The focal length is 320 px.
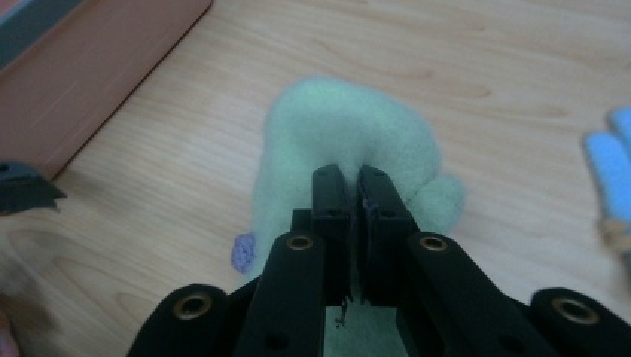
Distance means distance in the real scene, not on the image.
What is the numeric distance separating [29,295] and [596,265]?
1.045 ft

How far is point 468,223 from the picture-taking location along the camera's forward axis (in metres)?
0.189

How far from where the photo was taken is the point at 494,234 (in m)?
0.185

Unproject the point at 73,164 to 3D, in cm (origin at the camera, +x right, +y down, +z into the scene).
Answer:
(-16.8, -1.0, 22.3)

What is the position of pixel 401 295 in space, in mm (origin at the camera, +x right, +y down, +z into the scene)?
(20, 27, 75)

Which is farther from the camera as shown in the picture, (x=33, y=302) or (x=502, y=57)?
(x=502, y=57)

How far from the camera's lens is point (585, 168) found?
199 millimetres

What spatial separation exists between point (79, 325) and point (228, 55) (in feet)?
0.680

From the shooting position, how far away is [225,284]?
0.597ft

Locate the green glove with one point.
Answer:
(350, 134)

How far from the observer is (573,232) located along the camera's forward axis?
183mm

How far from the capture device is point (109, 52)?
215mm

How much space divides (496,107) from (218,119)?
196 millimetres

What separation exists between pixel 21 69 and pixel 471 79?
0.279m

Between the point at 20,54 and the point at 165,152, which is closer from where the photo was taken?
the point at 20,54

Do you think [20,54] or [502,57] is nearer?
[20,54]

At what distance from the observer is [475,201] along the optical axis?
19.5 cm

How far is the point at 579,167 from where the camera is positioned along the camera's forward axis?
0.656ft
